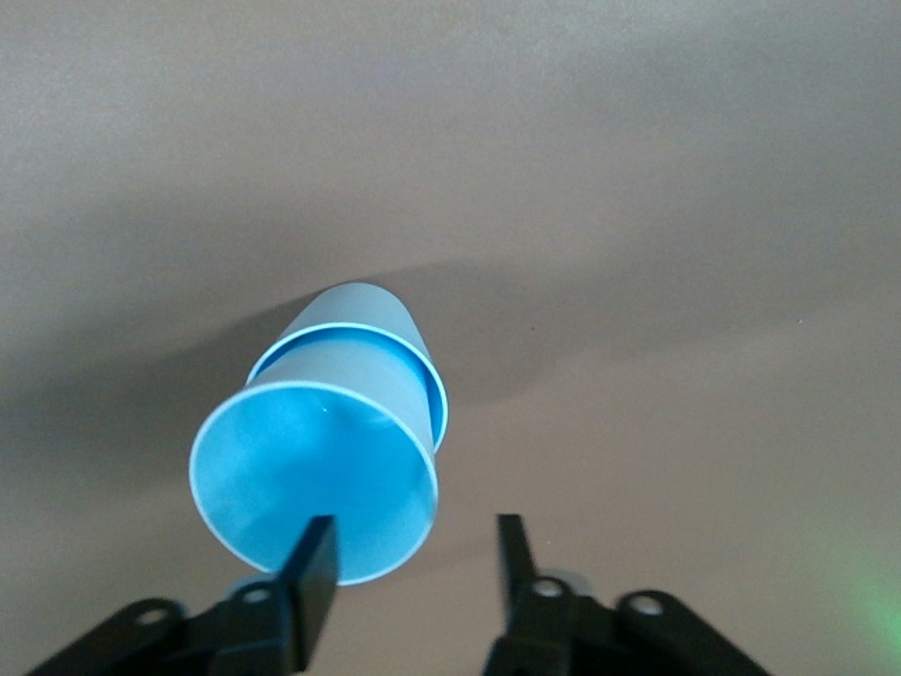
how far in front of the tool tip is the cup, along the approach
About 89 millimeters.
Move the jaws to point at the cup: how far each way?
44 millimeters left and 9 millimeters up.
